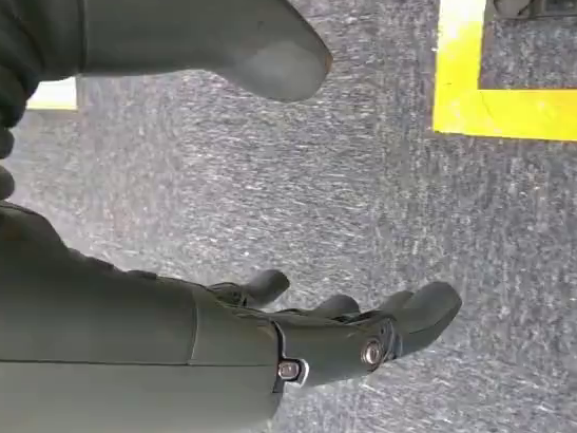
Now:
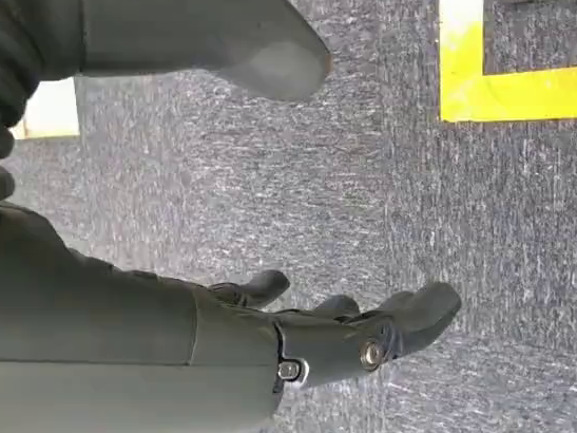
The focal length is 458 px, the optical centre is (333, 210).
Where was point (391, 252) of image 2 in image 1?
[375, 257]
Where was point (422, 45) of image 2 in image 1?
[420, 53]
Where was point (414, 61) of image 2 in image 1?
[410, 68]
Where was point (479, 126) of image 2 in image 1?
[470, 139]
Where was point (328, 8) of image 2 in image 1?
[329, 6]
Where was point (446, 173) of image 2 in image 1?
[434, 184]
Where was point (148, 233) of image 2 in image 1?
[138, 215]
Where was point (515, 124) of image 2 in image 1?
[505, 141]
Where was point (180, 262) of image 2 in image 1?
[169, 246]
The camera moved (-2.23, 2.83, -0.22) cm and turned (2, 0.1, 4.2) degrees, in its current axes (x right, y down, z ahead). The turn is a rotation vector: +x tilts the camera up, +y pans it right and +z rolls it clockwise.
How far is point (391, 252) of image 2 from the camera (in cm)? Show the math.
In image 1: (375, 257)
Lens distortion: small
With the camera's turn undone = (375, 257) rotated by (-2, -0.1, -4.2) degrees = (378, 270)
Disparity in y = 270 - 252 = 18 px
Pixels from centre = 270 - 210 = 60 px
Depth = (focal length * move down - pixels from centre * move ahead) / disparity = (458 * 2.83 - 60 * (-0.22)) / 18 = (1296.14 - (-13.2)) / 18 = 1309.34 / 18 = 72.7 cm
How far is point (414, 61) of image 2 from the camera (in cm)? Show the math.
In image 1: (410, 68)
Lens distortion: small
With the camera's turn undone = (410, 68) rotated by (-2, -0.1, -4.2) degrees = (398, 80)
Disparity in y = 80 - 61 = 19 px
Pixels from centre = 80 - 210 = -130 px
Depth = (focal length * move down - pixels from centre * move ahead) / disparity = (458 * 2.83 - (-130) * (-0.22)) / 19 = (1296.14 - 28.6) / 19 = 1267.54 / 19 = 66.7 cm
